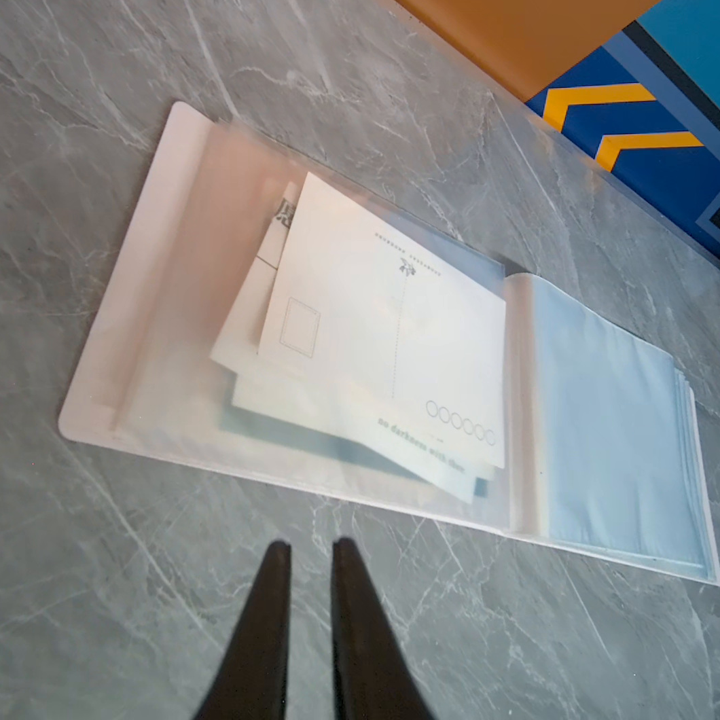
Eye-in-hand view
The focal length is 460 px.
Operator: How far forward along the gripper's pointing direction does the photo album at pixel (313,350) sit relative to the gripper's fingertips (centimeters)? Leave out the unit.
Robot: 10.4
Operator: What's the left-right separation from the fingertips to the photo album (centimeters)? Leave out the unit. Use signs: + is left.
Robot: 0.1
